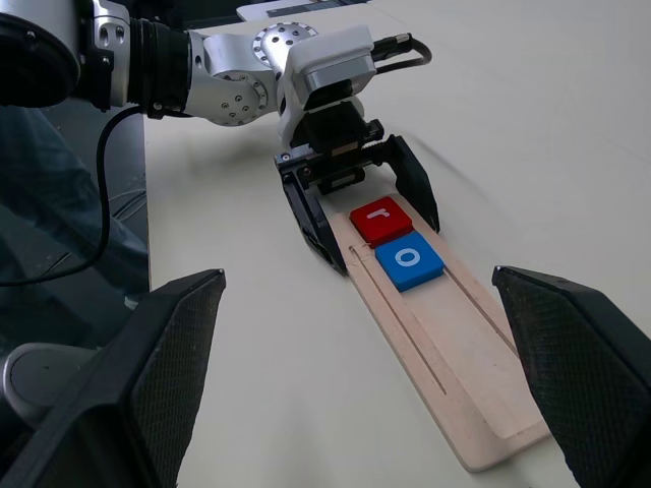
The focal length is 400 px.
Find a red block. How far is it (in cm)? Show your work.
Position in the image: (380, 221)
Edges: (358, 231), (403, 212)
Apparent span = sqrt((403 - 358)^2 + (231 - 212)^2) = 49 px
Real span ≈ 3.4 cm
Distance = focal length * real span / apparent span = 400 * 3.4 / 49 = 27.8 cm
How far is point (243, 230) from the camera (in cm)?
29.1
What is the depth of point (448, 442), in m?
0.176
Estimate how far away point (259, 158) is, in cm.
36.4
